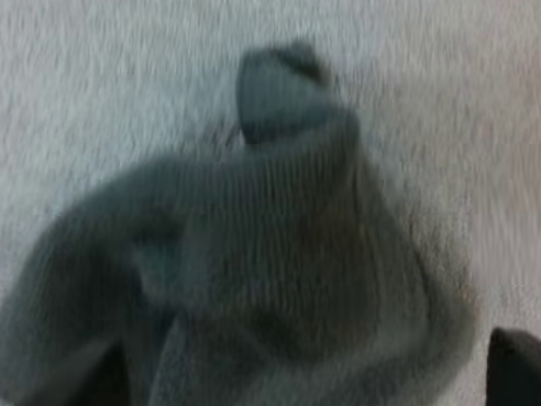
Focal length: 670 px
**Question:** How far apart are point (89, 162) and point (276, 68) in real space, point to point? Measure in inches. Roughly is fine.
**Answer:** 4

**Question:** How far apart are point (374, 195) and point (199, 161) in real space, point to point? Measure in inches. Roughly is fine.
**Answer:** 3

**Question:** How far apart are point (404, 391) and point (203, 7) in real space, point to point? Measure in inches. Roughly is fine.
**Answer:** 7

**Question:** So how far away from us is point (203, 7) in this picture? Measure in inches. Roughly is fine.
**Answer:** 11

**Question:** From where this photo was taken, how far away is point (89, 162)? Measure in inches. Roughly is fine.
**Answer:** 12

**Question:** Checking: how far is point (276, 68) from my camera right now? Measure in inches. Roughly is fine.
**Answer:** 11

